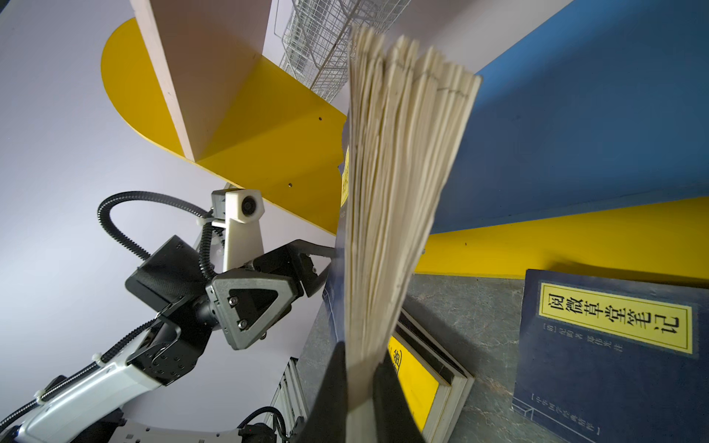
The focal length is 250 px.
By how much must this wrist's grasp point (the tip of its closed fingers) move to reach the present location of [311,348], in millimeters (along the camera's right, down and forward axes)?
(-127, 309, 616)

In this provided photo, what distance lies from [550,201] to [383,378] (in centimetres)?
16.8

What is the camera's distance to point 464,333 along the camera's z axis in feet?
1.102

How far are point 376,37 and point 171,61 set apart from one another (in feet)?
0.586

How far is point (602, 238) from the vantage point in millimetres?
244

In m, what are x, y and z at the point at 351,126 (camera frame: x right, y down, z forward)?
(-0.001, -0.025, 0.075)

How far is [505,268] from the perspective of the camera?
315 mm

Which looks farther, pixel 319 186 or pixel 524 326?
pixel 319 186

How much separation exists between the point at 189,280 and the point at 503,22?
0.548 m

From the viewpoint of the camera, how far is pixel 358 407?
2.84 inches

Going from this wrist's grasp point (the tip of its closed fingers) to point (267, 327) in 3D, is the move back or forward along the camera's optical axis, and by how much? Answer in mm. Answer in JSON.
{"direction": "forward", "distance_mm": 125}

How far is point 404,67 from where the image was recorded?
0.228 feet

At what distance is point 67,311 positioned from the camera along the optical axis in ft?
1.968

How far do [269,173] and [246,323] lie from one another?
22.0cm

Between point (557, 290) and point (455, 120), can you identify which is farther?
point (557, 290)

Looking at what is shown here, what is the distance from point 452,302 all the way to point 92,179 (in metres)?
0.854

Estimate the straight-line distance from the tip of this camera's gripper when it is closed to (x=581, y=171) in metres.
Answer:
0.178

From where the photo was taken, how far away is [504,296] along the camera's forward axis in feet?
1.021

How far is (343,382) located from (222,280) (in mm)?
184

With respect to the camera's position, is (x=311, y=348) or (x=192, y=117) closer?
(x=192, y=117)

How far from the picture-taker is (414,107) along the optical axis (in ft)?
0.229

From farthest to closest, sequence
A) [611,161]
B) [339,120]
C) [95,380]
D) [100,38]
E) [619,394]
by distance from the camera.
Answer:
[100,38]
[339,120]
[95,380]
[619,394]
[611,161]

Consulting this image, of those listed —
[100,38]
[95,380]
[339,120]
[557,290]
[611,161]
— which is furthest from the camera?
[100,38]

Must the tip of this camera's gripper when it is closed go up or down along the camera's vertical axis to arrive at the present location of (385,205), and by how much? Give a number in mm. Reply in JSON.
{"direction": "up", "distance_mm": 53}

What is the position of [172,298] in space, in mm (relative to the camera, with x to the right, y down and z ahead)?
(-207, 89, 278)

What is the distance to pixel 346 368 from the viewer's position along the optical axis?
77 millimetres

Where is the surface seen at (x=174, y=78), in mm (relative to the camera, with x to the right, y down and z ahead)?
(-138, -96, 188)
